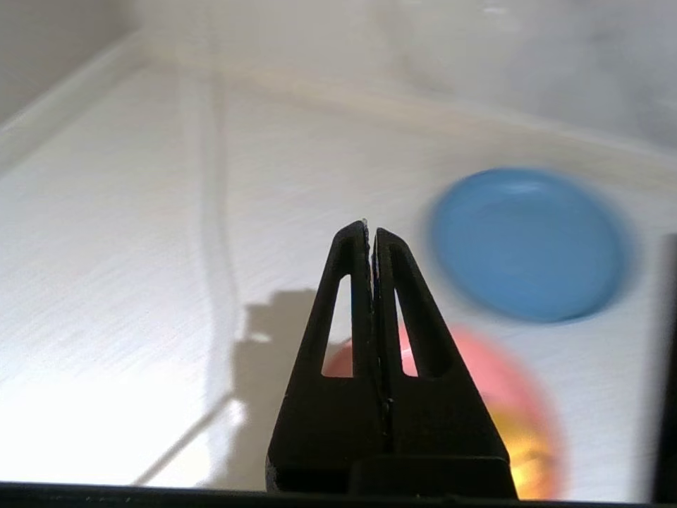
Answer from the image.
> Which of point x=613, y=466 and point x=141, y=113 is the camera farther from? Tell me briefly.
I think point x=141, y=113.
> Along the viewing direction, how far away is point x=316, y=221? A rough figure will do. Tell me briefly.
About 513 mm.
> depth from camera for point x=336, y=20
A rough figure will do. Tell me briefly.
That's 566 mm.
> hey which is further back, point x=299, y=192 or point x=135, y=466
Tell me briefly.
Point x=299, y=192.
